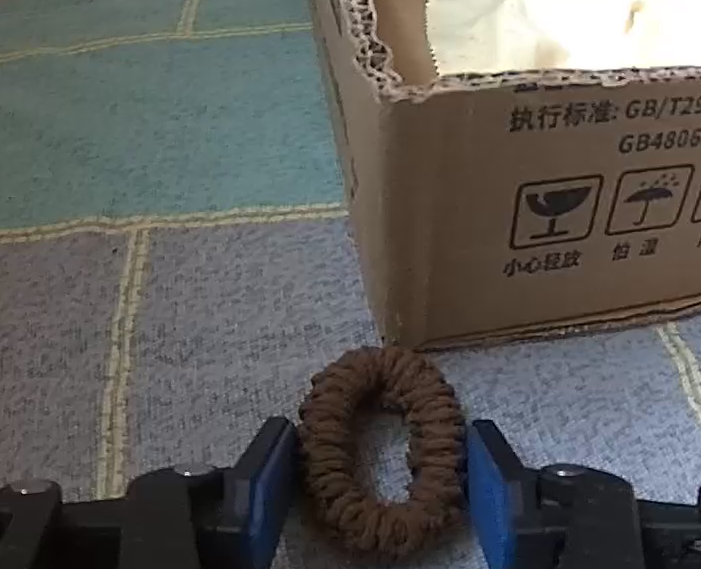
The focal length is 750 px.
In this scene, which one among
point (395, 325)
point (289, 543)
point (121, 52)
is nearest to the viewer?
point (289, 543)

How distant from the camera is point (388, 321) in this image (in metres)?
0.178

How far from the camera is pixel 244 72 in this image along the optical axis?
28.9 cm

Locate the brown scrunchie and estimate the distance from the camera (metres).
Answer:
(379, 451), 0.168 metres

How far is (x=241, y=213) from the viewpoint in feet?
0.752

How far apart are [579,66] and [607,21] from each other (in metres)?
0.025

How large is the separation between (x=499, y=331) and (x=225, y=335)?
0.233ft

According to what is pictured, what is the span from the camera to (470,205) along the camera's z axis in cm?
15.3

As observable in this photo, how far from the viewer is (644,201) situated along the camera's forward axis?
0.529 ft

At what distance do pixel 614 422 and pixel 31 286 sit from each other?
0.546 feet

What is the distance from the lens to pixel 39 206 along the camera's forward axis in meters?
0.233

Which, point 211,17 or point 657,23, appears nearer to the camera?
point 657,23

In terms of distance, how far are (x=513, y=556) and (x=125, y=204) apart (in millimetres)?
176

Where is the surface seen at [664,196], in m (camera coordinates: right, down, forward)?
(0.072, -0.020, 0.161)

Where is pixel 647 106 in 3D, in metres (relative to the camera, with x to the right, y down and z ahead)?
(0.061, -0.036, 0.141)

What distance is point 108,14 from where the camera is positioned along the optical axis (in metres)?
0.333

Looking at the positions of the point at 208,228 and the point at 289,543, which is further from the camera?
the point at 208,228

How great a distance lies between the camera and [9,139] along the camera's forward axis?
0.262 meters
